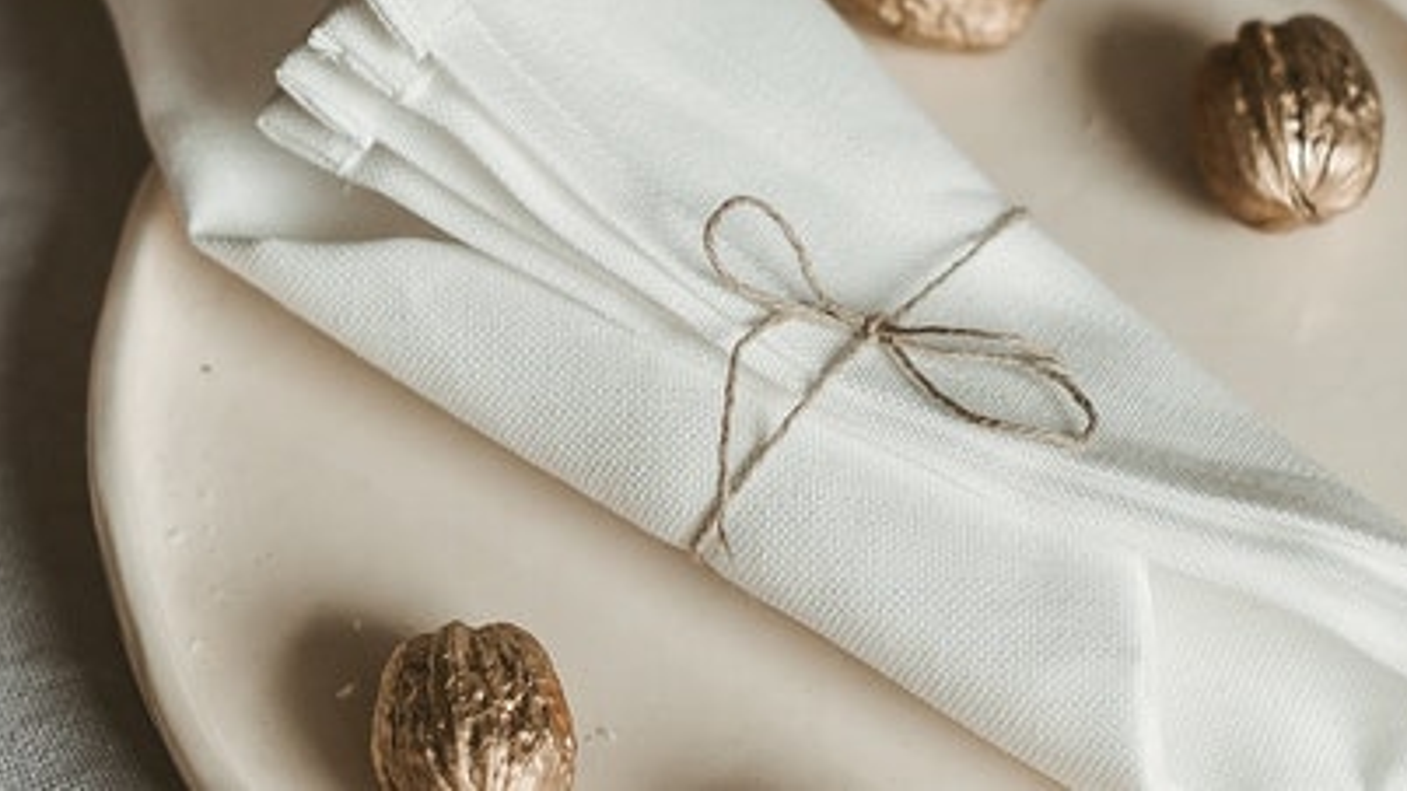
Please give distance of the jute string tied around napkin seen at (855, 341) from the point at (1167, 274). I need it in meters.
Somewhere around 0.082m.

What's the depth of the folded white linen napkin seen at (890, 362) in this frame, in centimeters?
Approximately 68.8cm.

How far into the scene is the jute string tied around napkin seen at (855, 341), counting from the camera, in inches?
Maybe 27.1in.

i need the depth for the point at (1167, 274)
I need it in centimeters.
The point at (1167, 274) sits about 74.4cm away.

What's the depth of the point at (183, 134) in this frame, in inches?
It's roughly 28.7in from the lens.

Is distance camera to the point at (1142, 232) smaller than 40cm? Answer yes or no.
no

